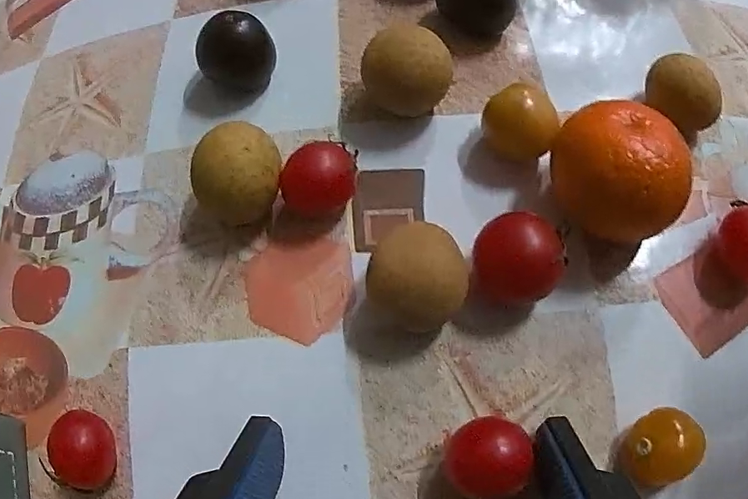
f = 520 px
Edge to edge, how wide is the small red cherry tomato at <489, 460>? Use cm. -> 2.1 cm or so.
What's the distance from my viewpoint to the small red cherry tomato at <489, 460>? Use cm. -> That's 10.6 cm.
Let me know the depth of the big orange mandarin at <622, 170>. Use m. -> I'd say 0.111 m.
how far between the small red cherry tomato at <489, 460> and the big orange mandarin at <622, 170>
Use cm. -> Somewhere around 7.3 cm.
